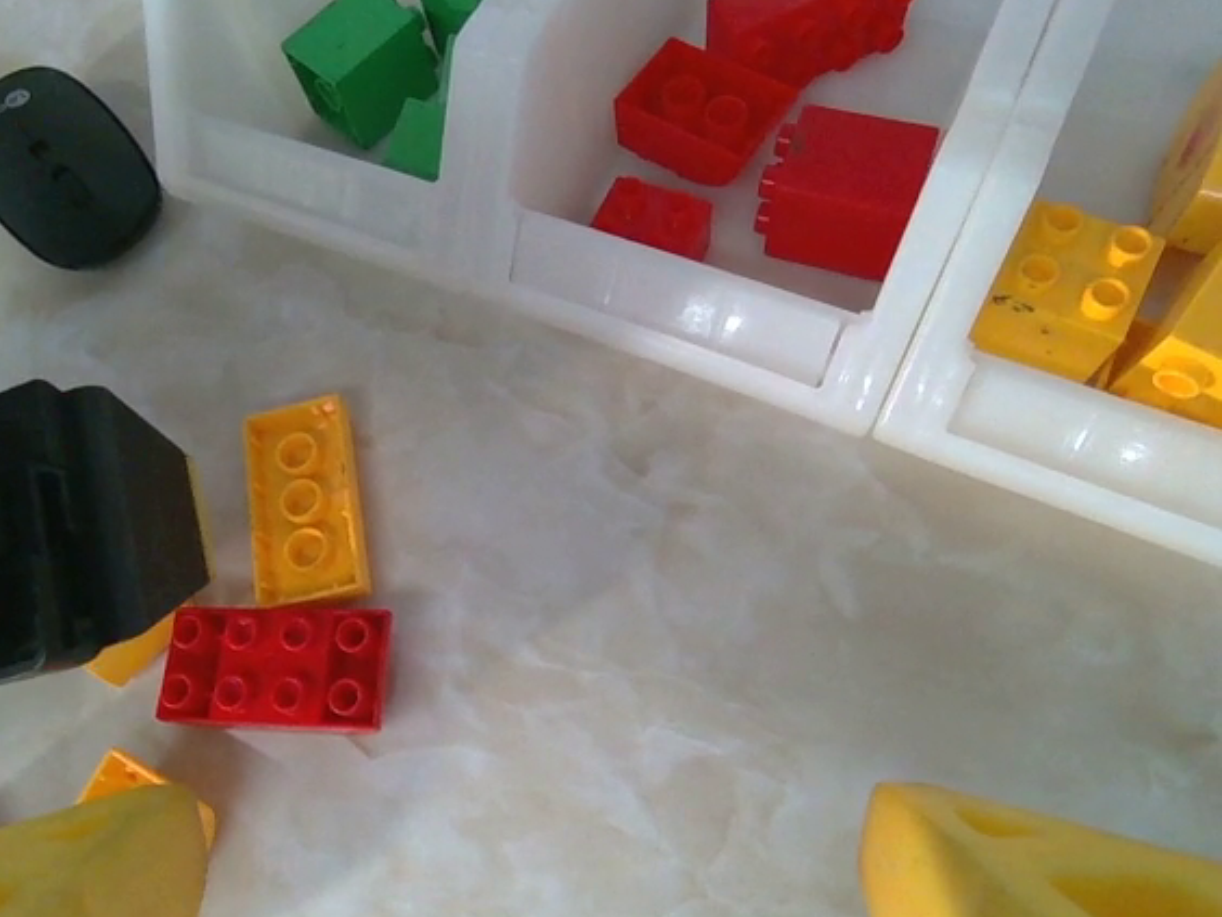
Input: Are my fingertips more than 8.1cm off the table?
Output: yes
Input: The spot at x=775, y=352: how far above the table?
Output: 3.8cm
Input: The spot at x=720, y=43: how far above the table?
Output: 3.2cm
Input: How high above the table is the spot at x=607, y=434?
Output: 0.0cm
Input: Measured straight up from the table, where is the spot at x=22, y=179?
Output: 2.7cm
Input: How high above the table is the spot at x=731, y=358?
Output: 3.4cm
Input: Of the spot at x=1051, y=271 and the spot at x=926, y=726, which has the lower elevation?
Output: the spot at x=926, y=726
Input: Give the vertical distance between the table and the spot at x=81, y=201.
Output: 2.1cm
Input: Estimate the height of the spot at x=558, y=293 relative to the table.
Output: 3.6cm
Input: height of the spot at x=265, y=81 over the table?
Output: 2.9cm
